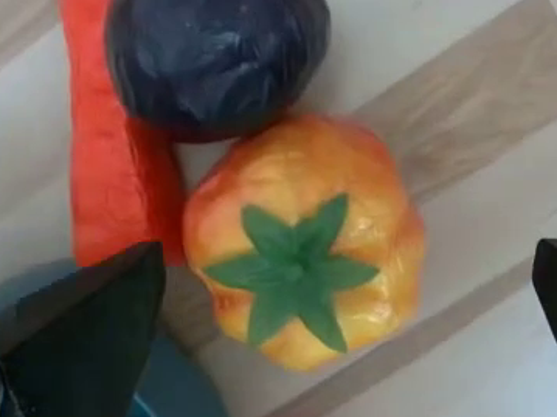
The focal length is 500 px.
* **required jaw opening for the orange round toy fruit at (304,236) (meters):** 0.06
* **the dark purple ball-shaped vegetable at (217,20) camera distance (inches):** 5
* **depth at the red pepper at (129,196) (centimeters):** 17
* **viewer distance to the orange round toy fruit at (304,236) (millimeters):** 136
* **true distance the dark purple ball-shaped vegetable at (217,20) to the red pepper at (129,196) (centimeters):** 7
